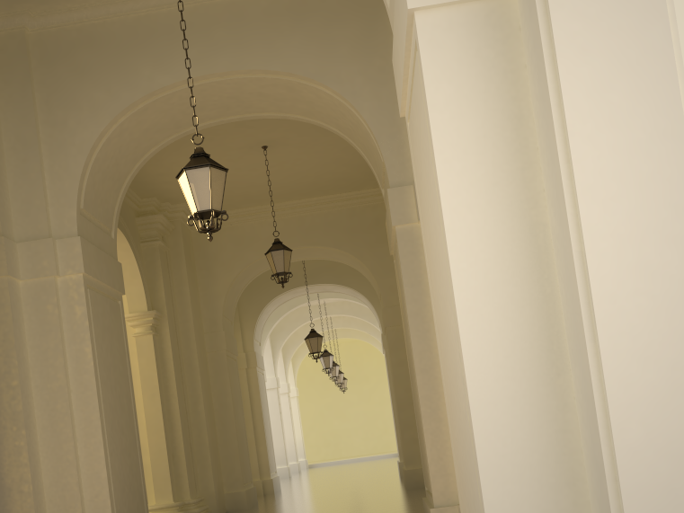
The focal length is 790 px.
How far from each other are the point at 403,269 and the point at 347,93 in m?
2.08

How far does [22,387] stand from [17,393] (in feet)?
0.33

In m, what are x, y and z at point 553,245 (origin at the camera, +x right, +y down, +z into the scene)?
(1.12, -0.05, 4.30)

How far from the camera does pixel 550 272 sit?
4.28 metres

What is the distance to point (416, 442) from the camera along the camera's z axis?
16.7 metres

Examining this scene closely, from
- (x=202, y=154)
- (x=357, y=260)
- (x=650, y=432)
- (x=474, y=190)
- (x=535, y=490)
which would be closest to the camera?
(x=650, y=432)

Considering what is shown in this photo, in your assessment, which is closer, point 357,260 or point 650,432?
point 650,432

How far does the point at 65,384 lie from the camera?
8691 millimetres

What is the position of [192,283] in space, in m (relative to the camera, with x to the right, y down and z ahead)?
(-3.23, 0.59, 17.16)

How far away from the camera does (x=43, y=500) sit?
8365mm

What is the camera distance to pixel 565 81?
4076 millimetres

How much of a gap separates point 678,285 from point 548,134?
0.99 m

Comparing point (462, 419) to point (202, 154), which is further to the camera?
point (202, 154)

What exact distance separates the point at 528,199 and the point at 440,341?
1.33 meters

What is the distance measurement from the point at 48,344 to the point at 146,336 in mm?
6592

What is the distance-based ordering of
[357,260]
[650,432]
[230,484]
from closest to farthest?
[650,432] < [230,484] < [357,260]

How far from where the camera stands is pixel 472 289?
428 centimetres

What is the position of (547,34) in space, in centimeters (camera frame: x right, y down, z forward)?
(101, -106, 417)

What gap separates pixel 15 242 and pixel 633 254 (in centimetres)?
729

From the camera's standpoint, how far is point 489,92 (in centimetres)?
451

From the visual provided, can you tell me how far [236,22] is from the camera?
9610mm

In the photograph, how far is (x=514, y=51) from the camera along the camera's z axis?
14.9 ft

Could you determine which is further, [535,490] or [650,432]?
[535,490]
